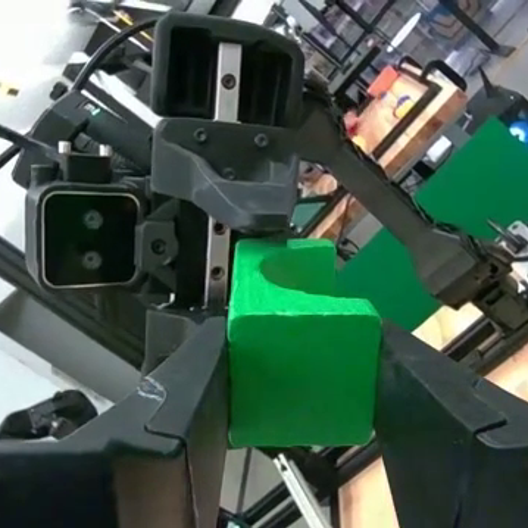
1. How wide is the green block seen at [303, 333] from the gripper's point of view, in cm?
2.9 cm
